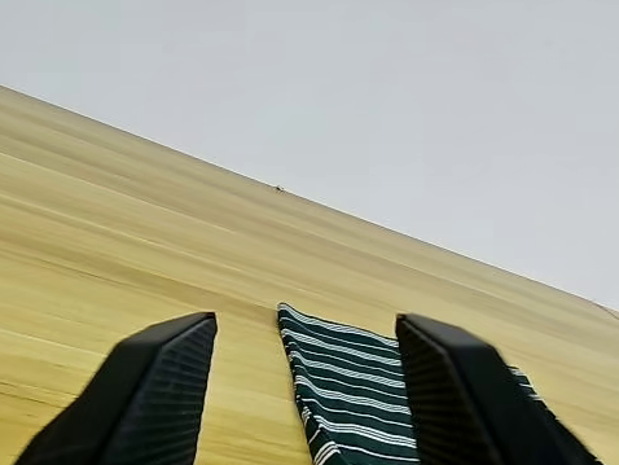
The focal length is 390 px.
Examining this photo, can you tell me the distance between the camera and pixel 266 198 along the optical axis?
2.390ft

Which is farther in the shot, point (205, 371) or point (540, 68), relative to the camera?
point (540, 68)

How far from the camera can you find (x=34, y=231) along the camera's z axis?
34.4cm

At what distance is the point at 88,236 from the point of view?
1.219 feet

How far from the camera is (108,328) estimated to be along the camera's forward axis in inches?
10.59

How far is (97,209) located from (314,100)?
49.4 cm

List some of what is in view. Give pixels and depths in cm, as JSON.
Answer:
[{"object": "shirt", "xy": [364, 455], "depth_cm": 24.8}]

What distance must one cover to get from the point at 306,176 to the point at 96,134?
0.396 metres

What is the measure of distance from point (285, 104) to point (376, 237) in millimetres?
314

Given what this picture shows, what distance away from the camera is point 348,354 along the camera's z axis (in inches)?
14.21

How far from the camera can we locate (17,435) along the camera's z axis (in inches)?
6.93

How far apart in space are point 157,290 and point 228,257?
12.8 centimetres

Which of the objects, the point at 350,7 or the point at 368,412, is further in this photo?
the point at 350,7

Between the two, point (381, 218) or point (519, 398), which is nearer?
point (519, 398)

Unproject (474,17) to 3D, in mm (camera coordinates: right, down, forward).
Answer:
(294, -379, 774)

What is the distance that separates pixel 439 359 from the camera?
70 mm

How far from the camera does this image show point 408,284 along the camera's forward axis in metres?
0.620

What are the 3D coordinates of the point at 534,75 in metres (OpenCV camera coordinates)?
(0.427, -0.294, 0.816)
